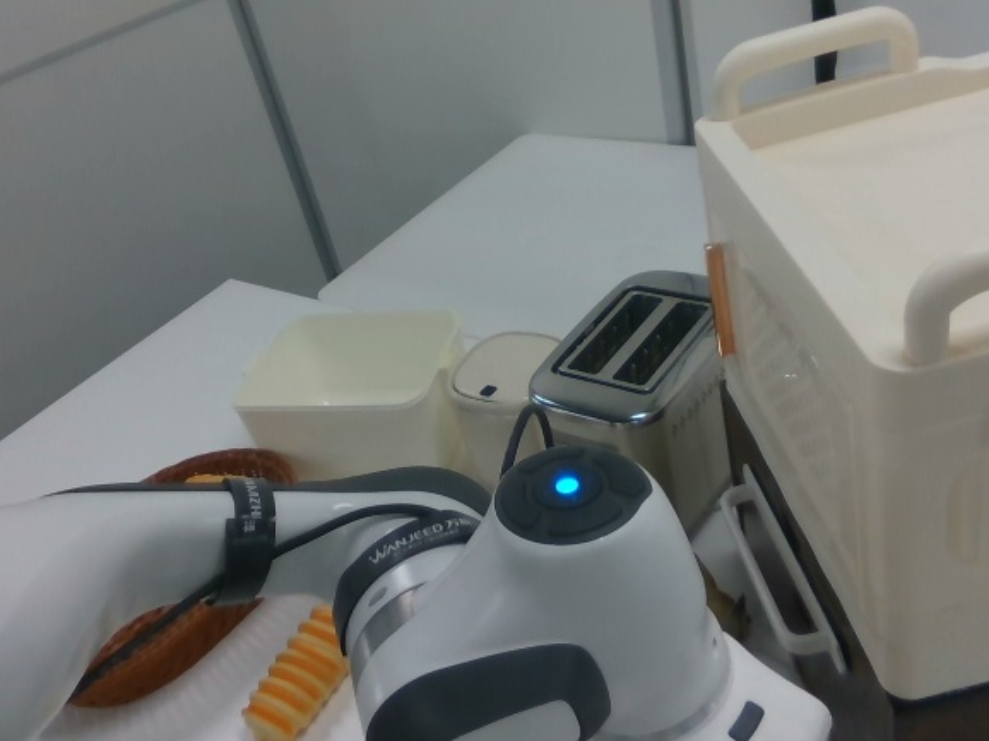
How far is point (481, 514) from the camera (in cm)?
56.1
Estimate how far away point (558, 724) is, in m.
0.462
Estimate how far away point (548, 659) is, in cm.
45.7
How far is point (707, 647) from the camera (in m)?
0.506
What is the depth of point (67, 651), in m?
0.418
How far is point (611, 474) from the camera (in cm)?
47.1
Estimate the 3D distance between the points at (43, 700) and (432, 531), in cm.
19.3
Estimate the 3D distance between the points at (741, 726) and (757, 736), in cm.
0.8
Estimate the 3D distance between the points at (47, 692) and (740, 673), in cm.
32.4
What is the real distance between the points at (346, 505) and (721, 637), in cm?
20.4
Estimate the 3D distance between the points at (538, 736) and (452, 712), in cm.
4.2
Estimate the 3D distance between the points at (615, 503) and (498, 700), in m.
0.099
